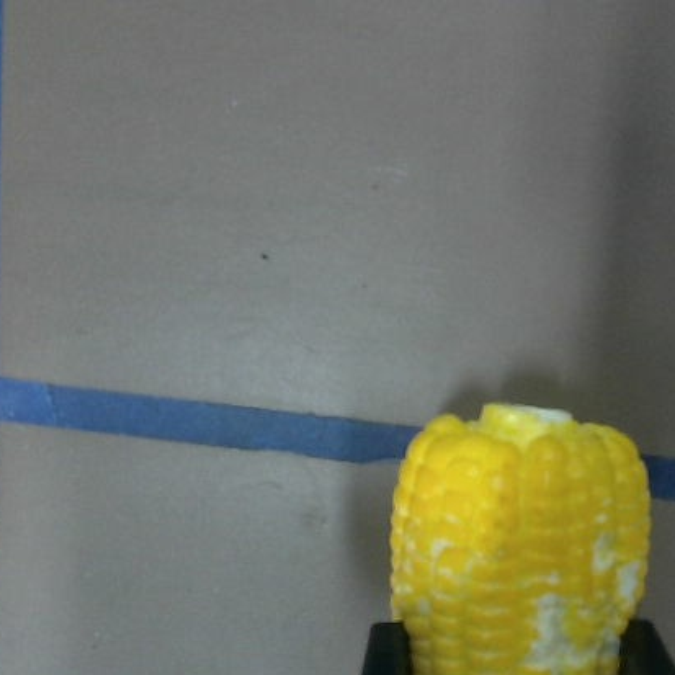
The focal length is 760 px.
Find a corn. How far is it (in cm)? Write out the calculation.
Location: (520, 518)
Edge pixels: (393, 594), (641, 594)
Size in pixels = 641 - 393 = 248 px
Real size ≈ 4.6 cm
Depth = focal length * real size / size in pixels = 760 * 4.6 / 248 = 14.1 cm
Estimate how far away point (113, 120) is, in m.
0.167
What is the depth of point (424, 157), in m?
0.167
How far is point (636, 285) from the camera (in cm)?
17.0
